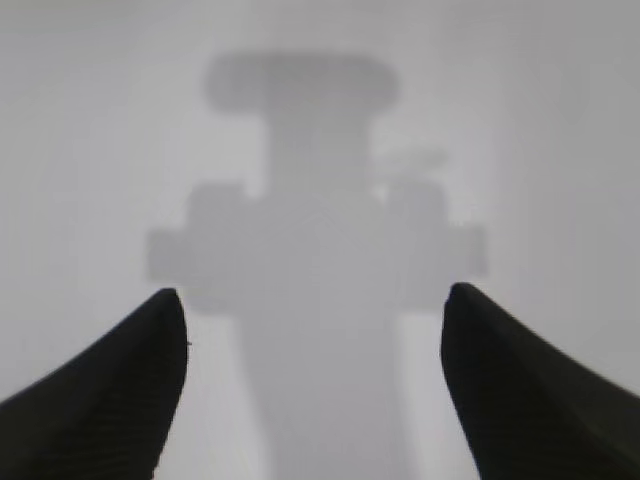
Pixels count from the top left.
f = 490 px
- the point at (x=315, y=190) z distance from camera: 211 millimetres
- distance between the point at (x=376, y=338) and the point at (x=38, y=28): 199 millimetres
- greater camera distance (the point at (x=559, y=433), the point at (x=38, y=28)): the point at (x=38, y=28)
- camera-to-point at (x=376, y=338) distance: 207 millimetres
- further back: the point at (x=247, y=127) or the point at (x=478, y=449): the point at (x=247, y=127)
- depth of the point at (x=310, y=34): 216 millimetres
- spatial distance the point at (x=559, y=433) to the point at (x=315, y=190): 155 millimetres
